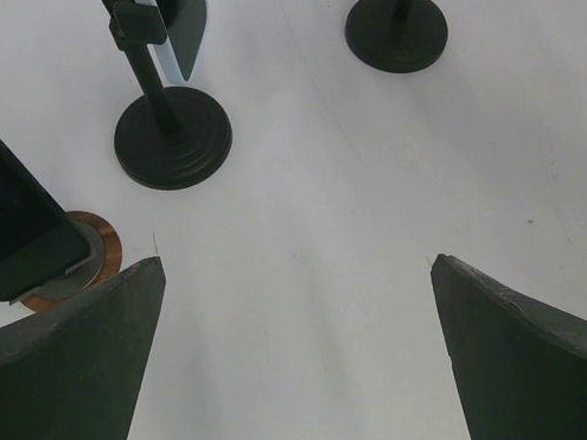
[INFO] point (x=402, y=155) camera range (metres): 0.45
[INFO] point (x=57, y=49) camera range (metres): 0.50
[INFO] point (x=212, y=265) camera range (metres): 0.40
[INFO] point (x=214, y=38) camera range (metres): 0.51
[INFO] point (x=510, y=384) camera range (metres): 0.09
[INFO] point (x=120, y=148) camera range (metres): 0.43
